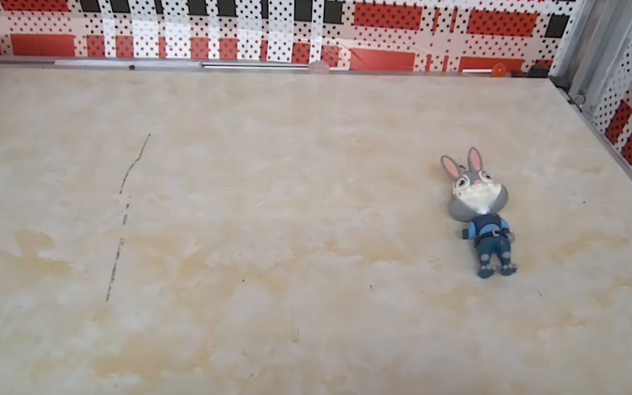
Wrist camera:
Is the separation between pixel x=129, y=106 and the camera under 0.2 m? No
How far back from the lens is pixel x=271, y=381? About 21.2 cm
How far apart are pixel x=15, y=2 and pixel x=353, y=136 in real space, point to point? About 37.0 cm
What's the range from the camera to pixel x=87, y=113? About 37.2 cm
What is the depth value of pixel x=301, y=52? About 48.0 cm
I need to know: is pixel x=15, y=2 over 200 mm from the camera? Yes
